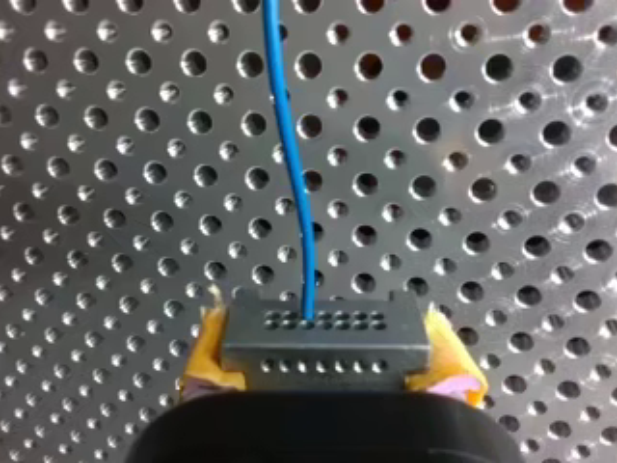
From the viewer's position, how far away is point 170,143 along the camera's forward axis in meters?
0.216

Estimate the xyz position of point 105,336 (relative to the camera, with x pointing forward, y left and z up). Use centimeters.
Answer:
(26.0, 9.1, -4.7)

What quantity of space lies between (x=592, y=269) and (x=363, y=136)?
3.67 inches

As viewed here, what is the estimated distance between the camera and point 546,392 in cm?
22.7

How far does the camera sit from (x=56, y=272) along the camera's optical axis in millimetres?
252

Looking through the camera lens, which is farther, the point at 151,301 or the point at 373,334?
the point at 151,301

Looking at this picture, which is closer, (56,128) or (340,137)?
(340,137)

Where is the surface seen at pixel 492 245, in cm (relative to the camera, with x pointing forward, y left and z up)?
(20.7, -6.6, -0.5)

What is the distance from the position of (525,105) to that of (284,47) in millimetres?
81

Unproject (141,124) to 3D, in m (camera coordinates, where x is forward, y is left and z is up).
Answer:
(0.216, 0.061, 0.039)

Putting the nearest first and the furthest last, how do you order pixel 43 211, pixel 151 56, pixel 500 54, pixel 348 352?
pixel 348 352 → pixel 500 54 → pixel 151 56 → pixel 43 211

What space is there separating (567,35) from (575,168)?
0.140 ft

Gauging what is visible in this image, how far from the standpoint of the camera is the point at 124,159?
222mm

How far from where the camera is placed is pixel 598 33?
0.574 feet

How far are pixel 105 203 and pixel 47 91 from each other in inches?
1.79

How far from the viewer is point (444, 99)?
19.0 centimetres

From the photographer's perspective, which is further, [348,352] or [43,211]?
[43,211]

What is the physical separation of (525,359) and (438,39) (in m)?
0.124

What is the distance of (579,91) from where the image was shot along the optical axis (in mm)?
181

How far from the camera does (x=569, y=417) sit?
0.229 metres

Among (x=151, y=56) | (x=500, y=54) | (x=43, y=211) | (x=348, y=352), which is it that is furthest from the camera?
(x=43, y=211)

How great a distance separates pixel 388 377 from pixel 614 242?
4.93 inches

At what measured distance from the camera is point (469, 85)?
0.612 ft
